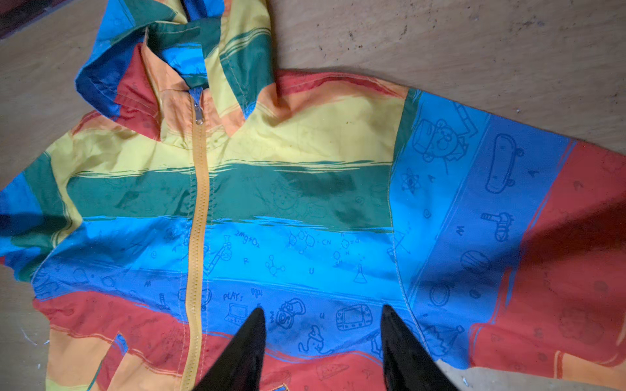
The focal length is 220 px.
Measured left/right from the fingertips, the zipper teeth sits 129 mm to the left.
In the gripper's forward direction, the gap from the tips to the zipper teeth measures 179 mm.
